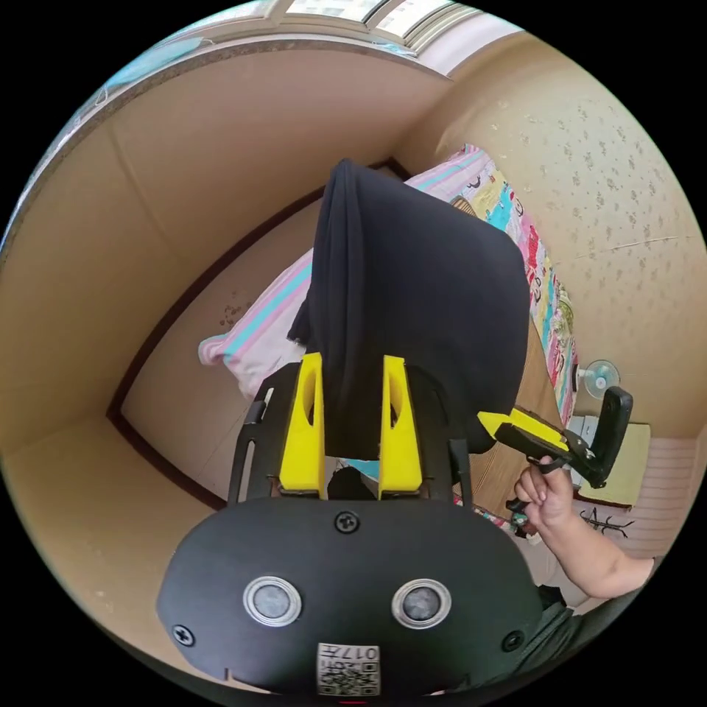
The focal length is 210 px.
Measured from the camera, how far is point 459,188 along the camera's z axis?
535 mm

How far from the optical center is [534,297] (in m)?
0.753

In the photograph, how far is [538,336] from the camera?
769mm
